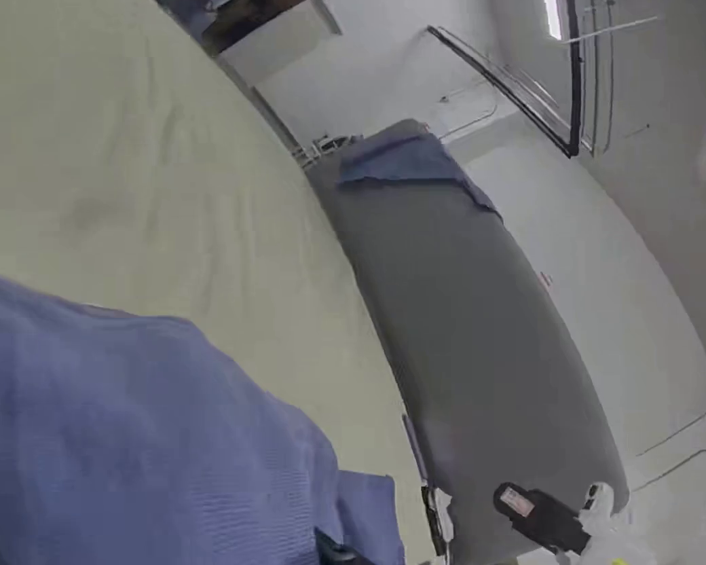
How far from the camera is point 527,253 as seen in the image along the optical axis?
23.119 ft

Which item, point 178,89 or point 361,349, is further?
point 361,349

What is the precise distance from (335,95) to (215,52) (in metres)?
2.63

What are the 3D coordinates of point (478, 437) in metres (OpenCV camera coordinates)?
(0.331, 0.363, 0.901)

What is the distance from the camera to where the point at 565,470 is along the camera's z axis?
80.0cm

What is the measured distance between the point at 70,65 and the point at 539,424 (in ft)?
3.60

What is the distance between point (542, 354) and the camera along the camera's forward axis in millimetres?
955

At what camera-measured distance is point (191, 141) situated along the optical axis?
503 millimetres

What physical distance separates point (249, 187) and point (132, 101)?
29.1 cm

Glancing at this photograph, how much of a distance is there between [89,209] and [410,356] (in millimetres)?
944

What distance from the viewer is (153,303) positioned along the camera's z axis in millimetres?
251

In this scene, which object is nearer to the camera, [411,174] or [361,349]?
[361,349]

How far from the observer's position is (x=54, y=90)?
247 mm

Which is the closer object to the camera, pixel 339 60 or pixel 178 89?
pixel 178 89

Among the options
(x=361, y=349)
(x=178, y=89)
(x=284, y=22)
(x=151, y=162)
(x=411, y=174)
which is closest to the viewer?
(x=151, y=162)

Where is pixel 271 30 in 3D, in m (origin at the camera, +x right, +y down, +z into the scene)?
(-1.078, -4.612, 6.112)

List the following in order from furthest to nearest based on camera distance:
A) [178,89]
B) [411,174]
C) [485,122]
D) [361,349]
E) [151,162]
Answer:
1. [485,122]
2. [411,174]
3. [361,349]
4. [178,89]
5. [151,162]

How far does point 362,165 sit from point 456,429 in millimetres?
947

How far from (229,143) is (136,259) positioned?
0.51 metres

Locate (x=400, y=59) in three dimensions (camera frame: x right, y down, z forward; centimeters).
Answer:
(126.4, -461.3, 741.6)

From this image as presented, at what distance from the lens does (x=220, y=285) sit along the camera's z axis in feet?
1.21

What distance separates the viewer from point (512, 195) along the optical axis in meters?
7.67

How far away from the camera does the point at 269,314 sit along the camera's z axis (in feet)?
1.50
